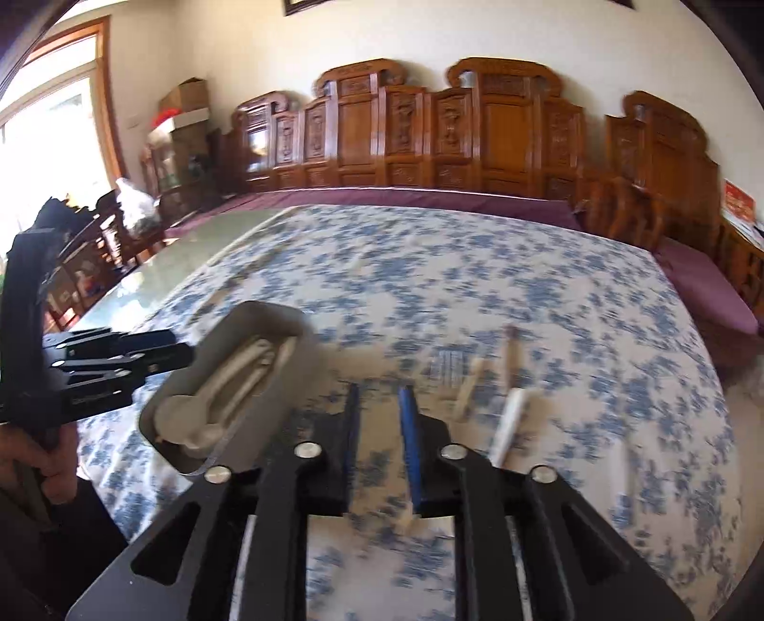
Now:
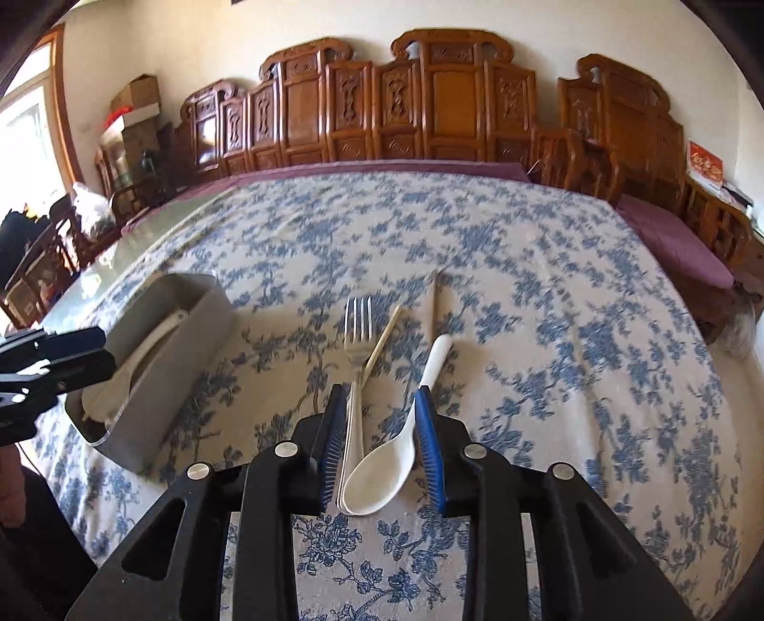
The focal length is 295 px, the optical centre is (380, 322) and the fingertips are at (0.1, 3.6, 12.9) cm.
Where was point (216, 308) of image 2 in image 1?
[308, 347]
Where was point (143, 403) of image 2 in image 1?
[244, 437]
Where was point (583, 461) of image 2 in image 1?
[617, 496]
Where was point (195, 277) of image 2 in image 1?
[281, 310]
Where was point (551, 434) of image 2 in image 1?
[597, 475]
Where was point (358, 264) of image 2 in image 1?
[437, 311]
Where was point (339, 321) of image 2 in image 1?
[425, 367]
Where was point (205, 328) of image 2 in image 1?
[299, 367]
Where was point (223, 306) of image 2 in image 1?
[312, 343]
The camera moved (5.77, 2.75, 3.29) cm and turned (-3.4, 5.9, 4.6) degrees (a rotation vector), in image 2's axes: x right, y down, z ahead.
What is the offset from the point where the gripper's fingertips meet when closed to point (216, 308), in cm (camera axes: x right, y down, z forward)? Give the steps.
In image 1: (308, 347)
Lens distortion: too large to triangulate
Depth by eye ~ 24.9 cm
Right of the camera ~ -15.6 cm
Down from the camera ~ -1.3 cm
Offset = (right, down, depth) - fingertips = (-15.6, -1.3, 24.9) - (0.1, 3.6, 12.9) = (-15.7, -4.9, 12.0) cm
Would the fingertips close on that exact spot? no
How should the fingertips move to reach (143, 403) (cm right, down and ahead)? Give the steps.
In image 1: (244, 437)
Lens distortion: too large to triangulate
Depth by eye ~ 16.8 cm
Right of the camera ~ -18.4 cm
Down from the camera ~ 6.3 cm
Offset = (right, down, depth) - fingertips = (-18.4, 6.3, 16.8) - (0.1, 3.6, 12.9) = (-18.5, 2.7, 3.9) cm
Would the fingertips close on that exact spot? no
